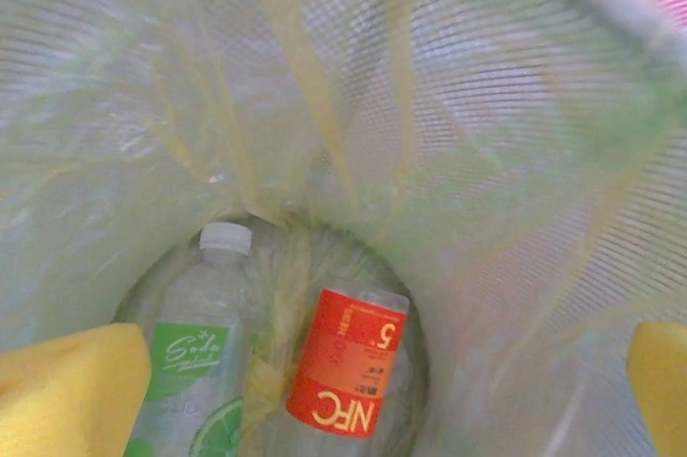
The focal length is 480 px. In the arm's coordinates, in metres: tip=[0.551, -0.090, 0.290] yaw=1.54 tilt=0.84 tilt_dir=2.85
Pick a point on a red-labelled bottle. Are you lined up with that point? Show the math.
Red-labelled bottle: pixel (348, 367)
Where the gripper would land if lowered vertically: (283, 344)
Error right in the picture ≈ 0.035 m
Error up in the picture ≈ -0.013 m
Picture right, in the arm's axes = (cos(yaw), sin(yaw)) = (cos(1.54), sin(1.54)) = (0.031, 1.000)
Picture up, in the arm's axes = (-sin(yaw), cos(yaw)) = (-1.000, 0.031)
Move = error right × picture right + error up × picture up = 0.035 × (0.031, 1.000) + (-0.013) × (-1.000, 0.031) = (0.014, 0.035) m
Target = tip + move = (0.551, -0.090) + (0.014, 0.035) = (0.565, -0.055) m
Length of the move = √(0.014² + 0.035²) = 0.038 m
Lined up (within 0.02 m)? 0.038 ≥ 0.02, so no
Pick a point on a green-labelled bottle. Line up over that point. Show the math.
Green-labelled bottle: pixel (195, 361)
Where the gripper would land if lowered vertically: (283, 344)
Error right in the picture ≈ -0.052 m
Error up in the picture ≈ -0.009 m
Picture right, in the arm's axes = (cos(yaw), sin(yaw)) = (cos(1.54), sin(1.54)) = (0.031, 1.000)
Picture up, in the arm's axes = (-sin(yaw), cos(yaw)) = (-1.000, 0.031)
Move = error right × picture right + error up × picture up = -0.052 × (0.031, 1.000) + (-0.009) × (-1.000, 0.031) = (0.007, -0.052) m
Target = tip + move = (0.551, -0.090) + (0.007, -0.052) = (0.558, -0.142) m
Length of the move = √(0.007² + (-0.052)²) = 0.052 m
Lined up to begin with (within 0.02 m)? 0.052 ≥ 0.02, so no
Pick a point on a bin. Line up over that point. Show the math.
Bin: pixel (549, 117)
Where the gripper would land if lowered vertically: (283, 344)
Error right in the picture ≈ 0.061 m
Error up in the picture ≈ 0.068 m
Picture right, in the arm's axes = (cos(yaw), sin(yaw)) = (cos(1.54), sin(1.54)) = (0.031, 1.000)
Picture up, in the arm's axes = (-sin(yaw), cos(yaw)) = (-1.000, 0.031)
Move = error right × picture right + error up × picture up = 0.061 × (0.031, 1.000) + 0.068 × (-1.000, 0.031) = (-0.066, 0.063) m
Target = tip + move = (0.551, -0.090) + (-0.066, 0.063) = (0.485, -0.027) m
Length of the move = √((-0.066)² + 0.063²) = 0.091 m
Lined up to begin with (within 0.02 m)? 0.091 ≥ 0.02, so no
